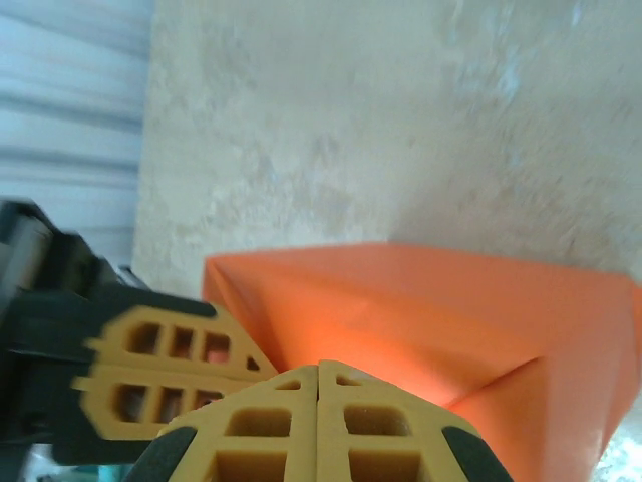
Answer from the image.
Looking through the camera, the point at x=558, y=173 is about twenty-one centimetres away.
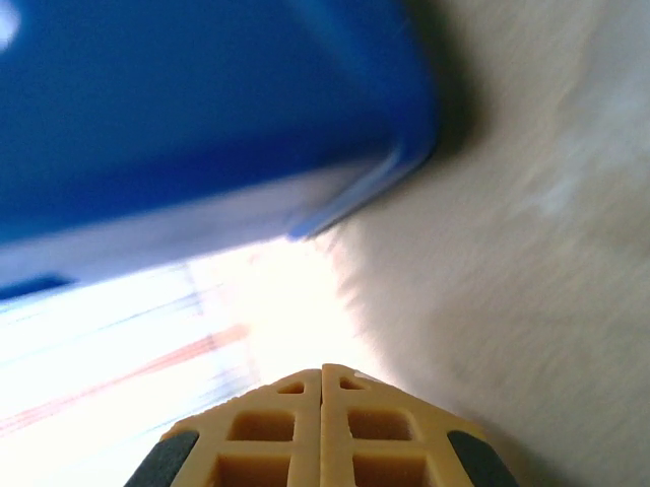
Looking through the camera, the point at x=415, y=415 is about seven centimetres away.
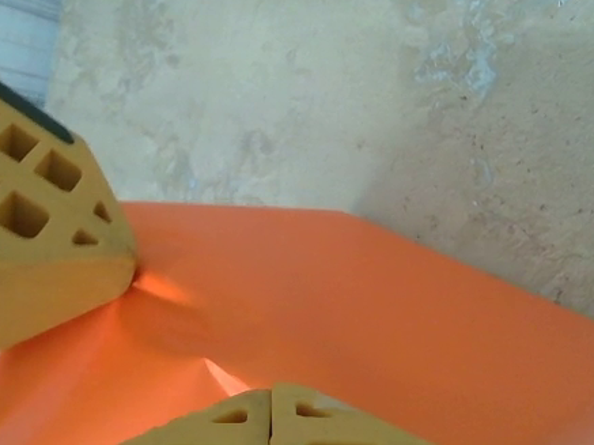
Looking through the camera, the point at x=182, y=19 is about forty-one centimetres away.
